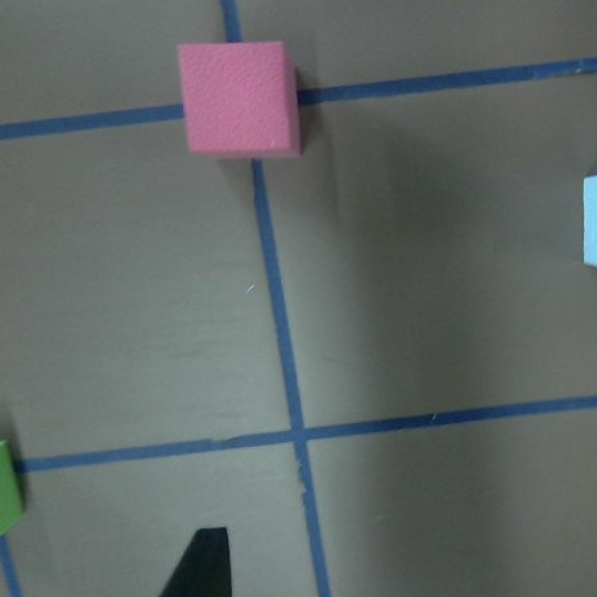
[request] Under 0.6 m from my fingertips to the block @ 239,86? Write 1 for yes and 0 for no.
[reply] 1
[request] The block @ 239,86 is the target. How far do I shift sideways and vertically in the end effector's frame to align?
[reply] left: 0.086 m, then up: 0.168 m
